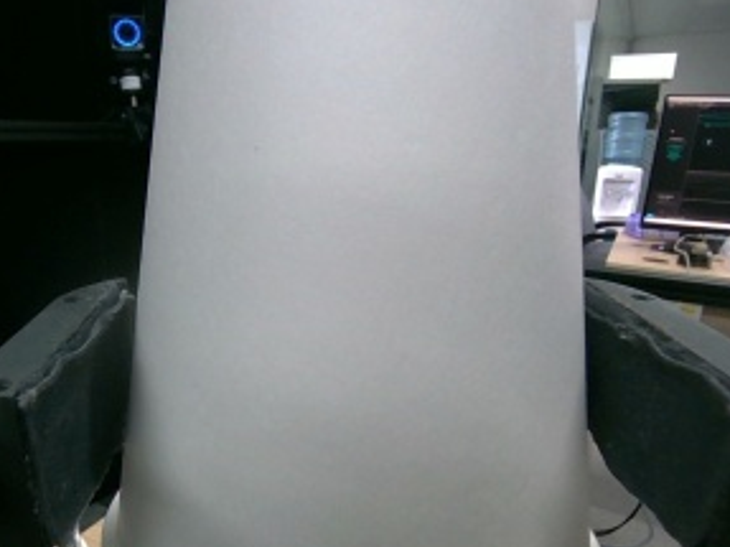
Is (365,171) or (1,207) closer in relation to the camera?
(365,171)

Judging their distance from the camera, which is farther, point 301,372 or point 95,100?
point 95,100

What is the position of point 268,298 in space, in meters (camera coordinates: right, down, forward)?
(-0.012, 0.003, 0.068)

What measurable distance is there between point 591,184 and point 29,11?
425.9 centimetres

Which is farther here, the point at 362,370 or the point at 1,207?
the point at 1,207

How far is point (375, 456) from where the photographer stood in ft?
0.22

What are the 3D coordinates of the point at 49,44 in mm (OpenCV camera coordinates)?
(-625, -456, 1034)

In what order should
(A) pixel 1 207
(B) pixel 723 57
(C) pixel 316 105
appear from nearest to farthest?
(C) pixel 316 105
(A) pixel 1 207
(B) pixel 723 57

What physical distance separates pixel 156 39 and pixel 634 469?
1339 millimetres

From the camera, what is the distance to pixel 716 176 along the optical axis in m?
1.59

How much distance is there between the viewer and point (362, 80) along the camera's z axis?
6.6 centimetres

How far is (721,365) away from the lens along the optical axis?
2.93 inches

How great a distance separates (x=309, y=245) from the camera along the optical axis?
67mm

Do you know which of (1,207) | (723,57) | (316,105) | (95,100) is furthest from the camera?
(723,57)

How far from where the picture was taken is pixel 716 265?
1346 millimetres

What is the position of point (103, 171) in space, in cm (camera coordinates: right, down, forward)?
(-59.0, -23.0, 118.8)

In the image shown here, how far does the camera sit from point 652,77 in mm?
4426

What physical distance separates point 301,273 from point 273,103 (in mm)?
21

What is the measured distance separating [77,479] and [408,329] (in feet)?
0.16

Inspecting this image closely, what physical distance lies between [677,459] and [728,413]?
1.1 centimetres

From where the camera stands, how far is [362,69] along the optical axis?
0.215 ft

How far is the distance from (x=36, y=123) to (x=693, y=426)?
1.18 metres

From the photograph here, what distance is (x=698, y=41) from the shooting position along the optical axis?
427.5cm
